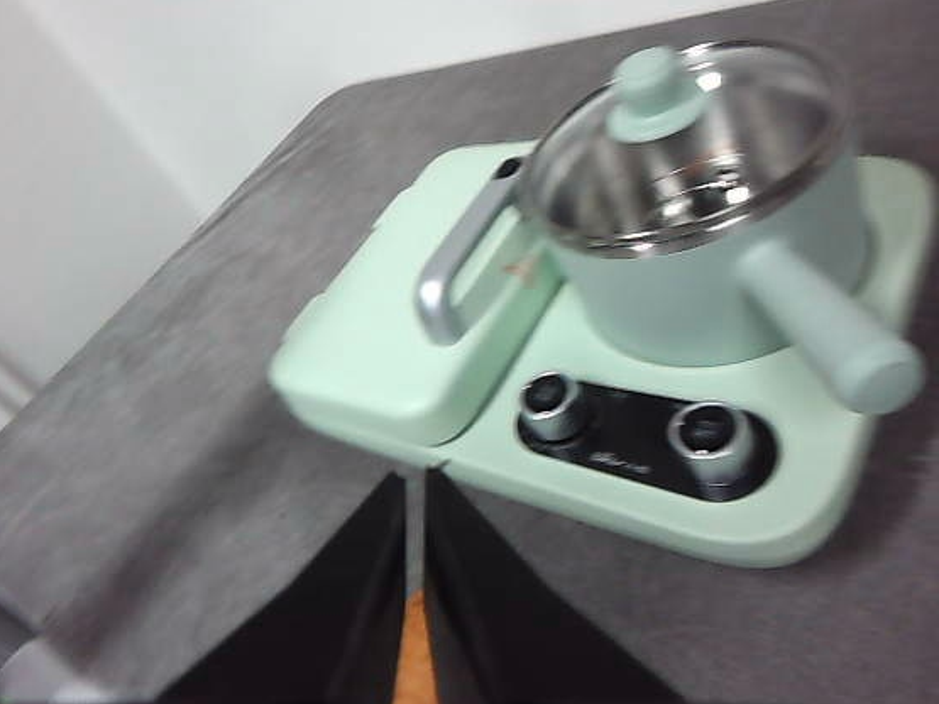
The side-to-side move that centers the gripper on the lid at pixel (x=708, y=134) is 13.9 centimetres right.
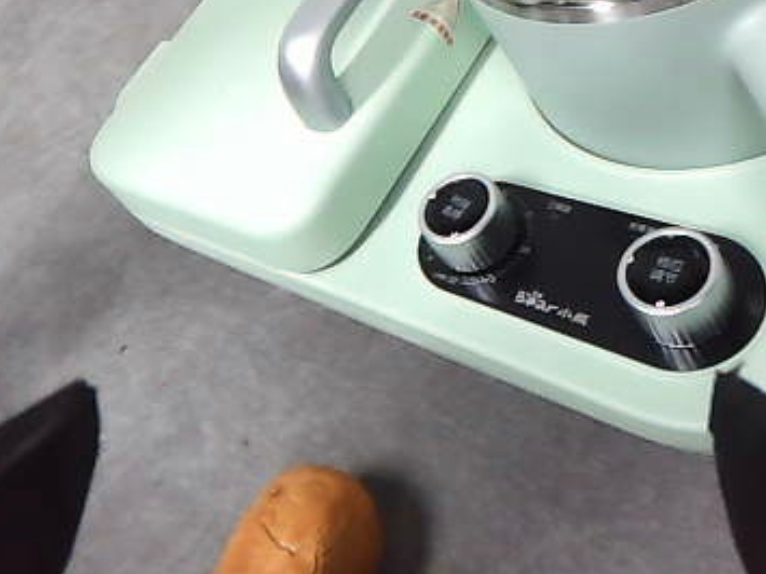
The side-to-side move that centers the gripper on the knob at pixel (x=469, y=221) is 2.3 centimetres right.
